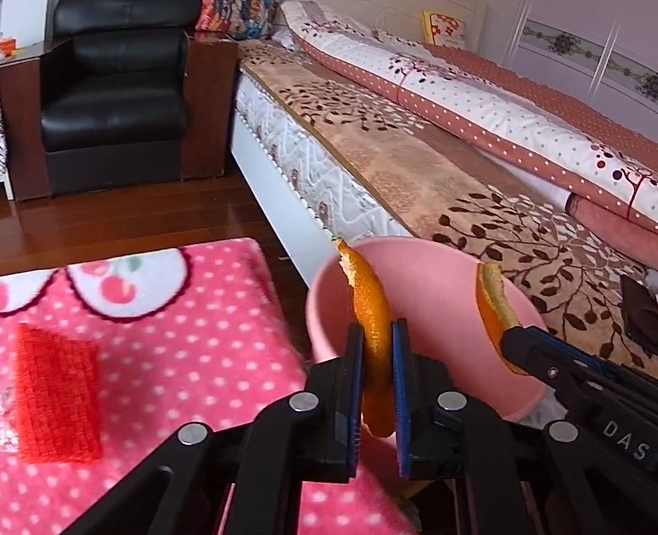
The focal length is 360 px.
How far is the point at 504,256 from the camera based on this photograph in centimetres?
42.2

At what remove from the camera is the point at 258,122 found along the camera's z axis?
1.02m

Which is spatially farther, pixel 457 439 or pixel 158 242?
pixel 158 242

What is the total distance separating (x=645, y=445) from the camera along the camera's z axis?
67 millimetres

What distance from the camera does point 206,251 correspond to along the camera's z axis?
0.33 m

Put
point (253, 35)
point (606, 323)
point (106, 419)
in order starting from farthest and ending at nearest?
1. point (253, 35)
2. point (606, 323)
3. point (106, 419)

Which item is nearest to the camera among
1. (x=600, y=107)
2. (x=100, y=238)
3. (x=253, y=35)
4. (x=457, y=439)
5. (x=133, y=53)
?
(x=457, y=439)

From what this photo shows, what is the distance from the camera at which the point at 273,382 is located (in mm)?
249

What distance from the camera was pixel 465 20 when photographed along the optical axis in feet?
6.29

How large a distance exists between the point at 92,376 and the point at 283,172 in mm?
792

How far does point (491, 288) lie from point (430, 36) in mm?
2187

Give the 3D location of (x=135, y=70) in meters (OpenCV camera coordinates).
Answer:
(-0.861, -0.800, 1.219)

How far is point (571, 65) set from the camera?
76.79 inches

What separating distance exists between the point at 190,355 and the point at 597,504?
0.869 feet

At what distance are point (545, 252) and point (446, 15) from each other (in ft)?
7.08

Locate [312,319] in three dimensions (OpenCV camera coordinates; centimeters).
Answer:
(-1.3, 3.8, 26.5)

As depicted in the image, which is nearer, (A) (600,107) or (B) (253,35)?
(B) (253,35)

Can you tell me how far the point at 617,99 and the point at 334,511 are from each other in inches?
111.00

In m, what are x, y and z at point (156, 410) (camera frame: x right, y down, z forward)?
(-0.122, 0.100, 0.219)

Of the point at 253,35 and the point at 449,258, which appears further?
the point at 253,35

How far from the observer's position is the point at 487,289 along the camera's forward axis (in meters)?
0.17

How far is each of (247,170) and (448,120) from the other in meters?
0.72

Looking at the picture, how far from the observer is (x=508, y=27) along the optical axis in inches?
84.57
